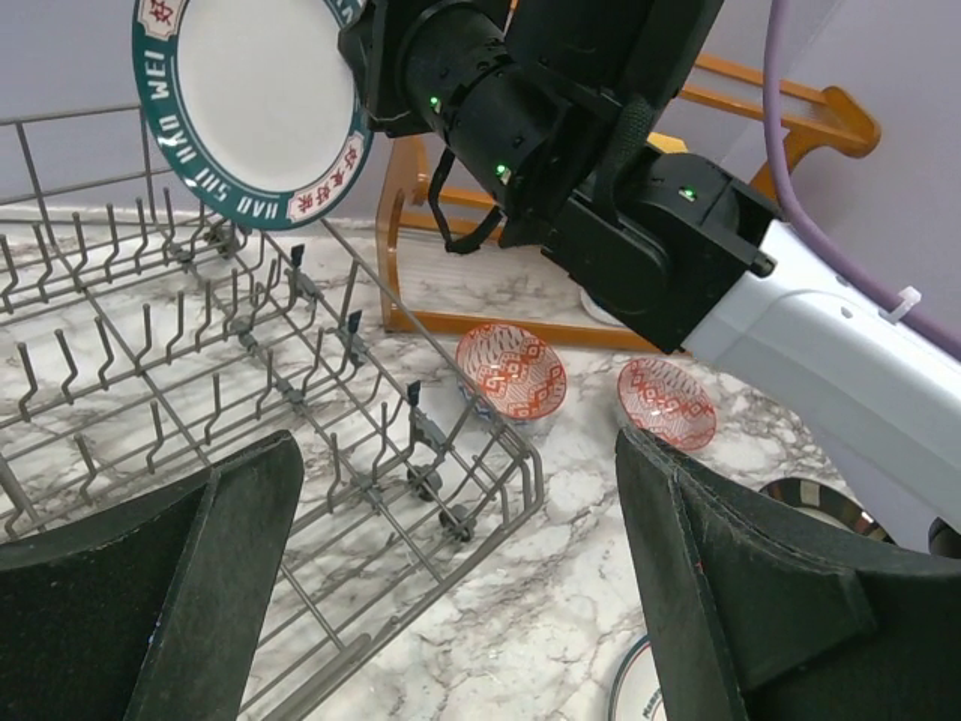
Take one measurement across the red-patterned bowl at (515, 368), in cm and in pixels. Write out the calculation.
True size ~ 11.5 cm
Edges: (479, 326), (551, 412)
Apparent size = sqrt((551 - 479)**2 + (412 - 326)**2) = 112 px
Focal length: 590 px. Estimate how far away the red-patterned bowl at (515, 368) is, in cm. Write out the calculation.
Depth = focal length * true size / apparent size = 590 * 11.5 / 112 = 60.6 cm
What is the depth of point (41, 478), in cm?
44.0
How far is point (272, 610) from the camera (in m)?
0.438
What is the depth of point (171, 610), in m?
0.087
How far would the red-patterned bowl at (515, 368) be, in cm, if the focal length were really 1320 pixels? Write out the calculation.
Depth = focal length * true size / apparent size = 1320 * 11.5 / 112 = 135.5 cm
